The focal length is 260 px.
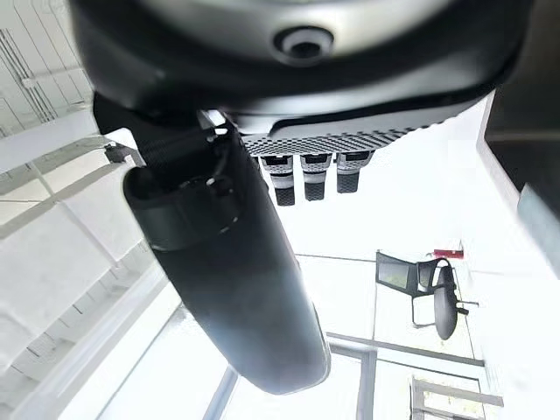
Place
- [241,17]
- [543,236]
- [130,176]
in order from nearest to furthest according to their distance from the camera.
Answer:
[241,17]
[130,176]
[543,236]

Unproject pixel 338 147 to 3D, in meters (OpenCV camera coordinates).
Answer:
(0.019, -0.024, 0.087)

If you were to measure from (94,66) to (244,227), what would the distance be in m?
0.04

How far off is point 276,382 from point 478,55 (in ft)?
0.35

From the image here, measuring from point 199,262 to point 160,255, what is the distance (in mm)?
10

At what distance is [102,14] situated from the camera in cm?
4.1

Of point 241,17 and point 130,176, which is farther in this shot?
point 130,176

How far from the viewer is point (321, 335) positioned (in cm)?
10.1

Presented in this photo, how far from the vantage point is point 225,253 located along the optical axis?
68mm

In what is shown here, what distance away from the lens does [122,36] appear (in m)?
0.04

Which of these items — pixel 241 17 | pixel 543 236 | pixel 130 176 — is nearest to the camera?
pixel 241 17

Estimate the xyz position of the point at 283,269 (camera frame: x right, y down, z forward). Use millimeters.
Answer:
(1, 14, 77)

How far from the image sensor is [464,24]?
0.04m

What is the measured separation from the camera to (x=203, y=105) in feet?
0.18

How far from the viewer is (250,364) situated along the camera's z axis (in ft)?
0.29

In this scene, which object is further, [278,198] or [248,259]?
[278,198]

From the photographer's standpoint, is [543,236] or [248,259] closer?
[248,259]

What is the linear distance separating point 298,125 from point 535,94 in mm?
218

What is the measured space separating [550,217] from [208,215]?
18.1cm

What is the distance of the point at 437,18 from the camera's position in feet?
0.15

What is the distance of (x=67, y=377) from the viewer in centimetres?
169.8

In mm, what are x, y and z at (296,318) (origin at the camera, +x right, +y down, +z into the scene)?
(5, 31, 84)
